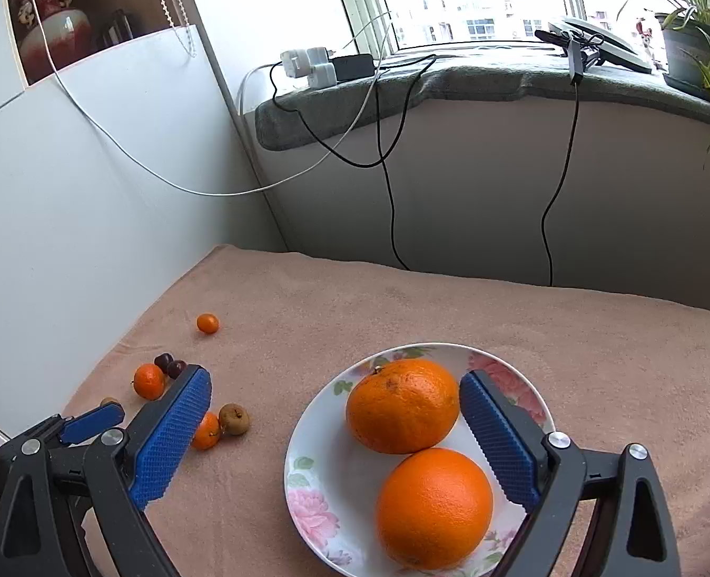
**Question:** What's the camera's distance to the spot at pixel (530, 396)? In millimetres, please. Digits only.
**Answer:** 190

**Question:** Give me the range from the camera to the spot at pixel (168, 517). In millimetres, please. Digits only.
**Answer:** 191

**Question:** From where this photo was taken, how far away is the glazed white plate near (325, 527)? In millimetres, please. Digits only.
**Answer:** 163

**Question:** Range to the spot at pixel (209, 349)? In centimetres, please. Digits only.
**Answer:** 34.6

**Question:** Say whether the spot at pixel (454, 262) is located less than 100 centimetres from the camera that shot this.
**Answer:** Yes.

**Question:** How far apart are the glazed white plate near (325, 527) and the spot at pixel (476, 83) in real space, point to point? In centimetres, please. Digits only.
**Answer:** 44.6

